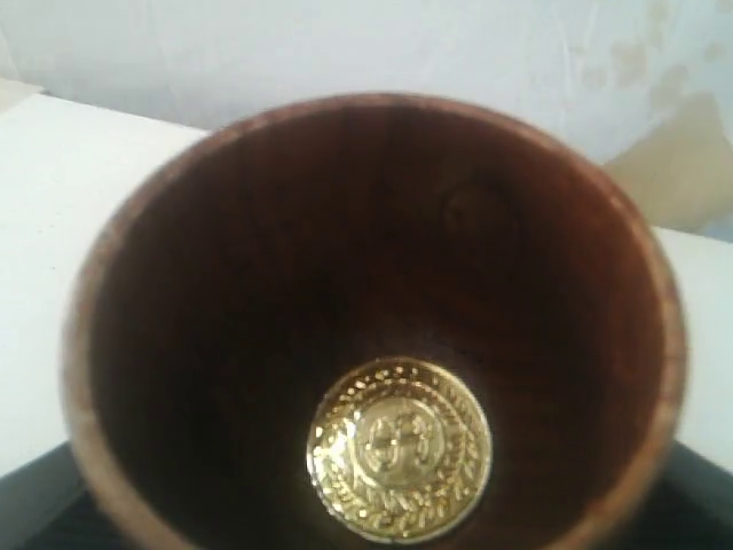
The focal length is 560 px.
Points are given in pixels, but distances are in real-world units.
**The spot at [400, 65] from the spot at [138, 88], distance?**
about 28.1 cm

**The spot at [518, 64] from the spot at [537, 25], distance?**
about 3.2 cm

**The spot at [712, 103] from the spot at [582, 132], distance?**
about 9.0 cm

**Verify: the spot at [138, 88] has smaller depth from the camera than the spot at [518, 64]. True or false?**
false

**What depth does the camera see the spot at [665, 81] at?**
about 41.4 cm

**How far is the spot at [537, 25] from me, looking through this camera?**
about 41.6 cm

